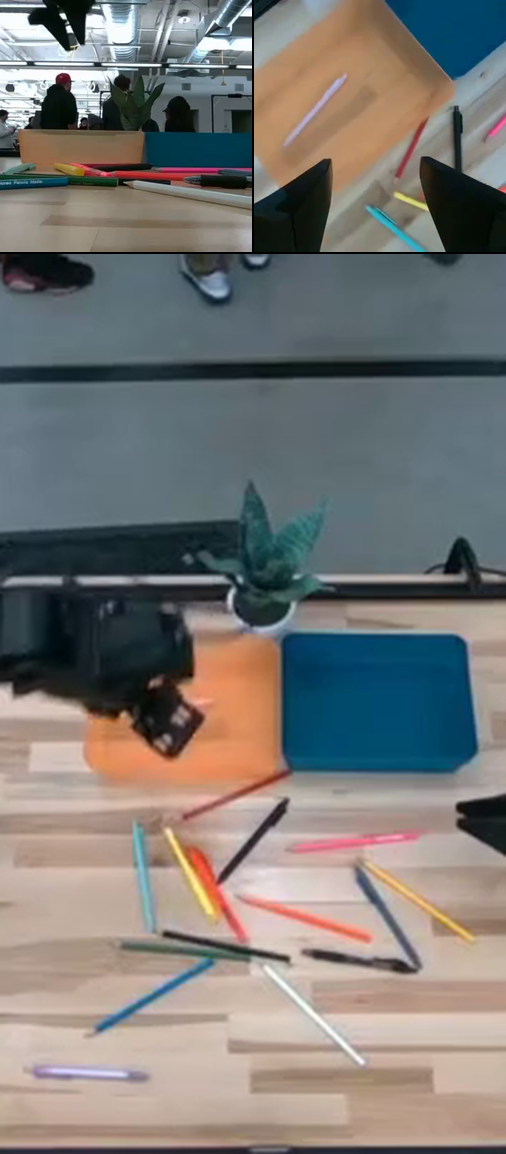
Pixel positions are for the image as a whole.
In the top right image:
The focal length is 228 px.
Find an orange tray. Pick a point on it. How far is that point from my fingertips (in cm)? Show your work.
Where the fingertips would meet: at (375, 168), depth ≈ 11.0 cm
Orange tray: at (268, 105), depth ≈ 35.2 cm
Ahead = object depth - fingertip depth = 35.2 - 11.0 = 24.2 cm
Right of the fingertips ≈ -14.4 cm
Down from the fingertips ≈ -5.5 cm
Straight-line distance = √(ahead² + right² + down²) = √(24.2² + (-14.4)² + (-5.5)²) = 28.7 cm
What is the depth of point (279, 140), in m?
0.346
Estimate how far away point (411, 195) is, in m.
0.339
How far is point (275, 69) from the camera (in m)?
0.350
